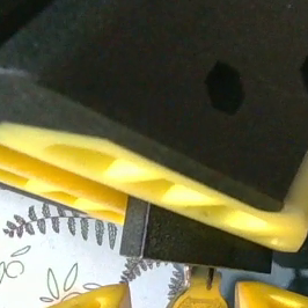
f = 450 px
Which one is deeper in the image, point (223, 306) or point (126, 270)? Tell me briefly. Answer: It's point (126, 270).
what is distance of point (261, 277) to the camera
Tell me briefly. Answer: Close to 10.4 centimeters.
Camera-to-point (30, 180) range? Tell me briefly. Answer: That's 7.8 centimeters.
